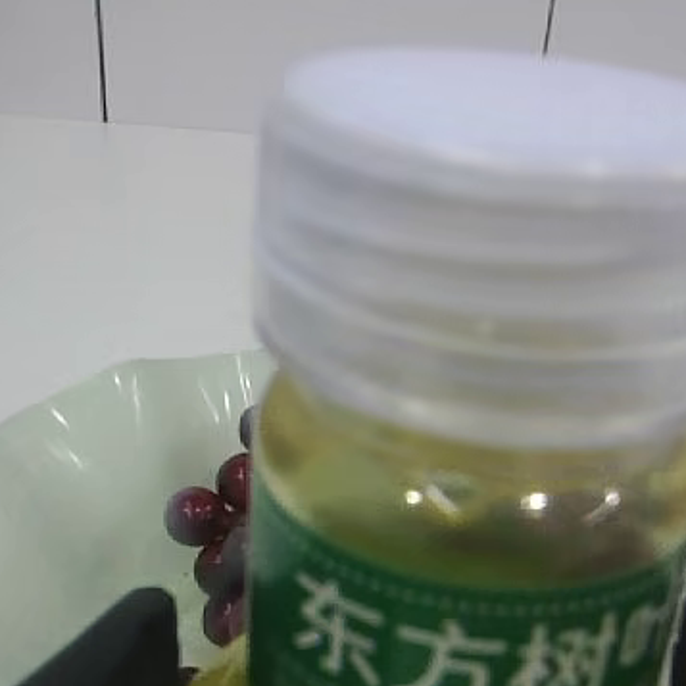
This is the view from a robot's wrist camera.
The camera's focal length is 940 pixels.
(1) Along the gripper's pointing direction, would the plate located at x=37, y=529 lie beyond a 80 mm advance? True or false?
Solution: True
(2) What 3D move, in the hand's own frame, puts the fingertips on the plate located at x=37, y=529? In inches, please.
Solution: Left 4.6 in, down 2.7 in, forward 6.2 in
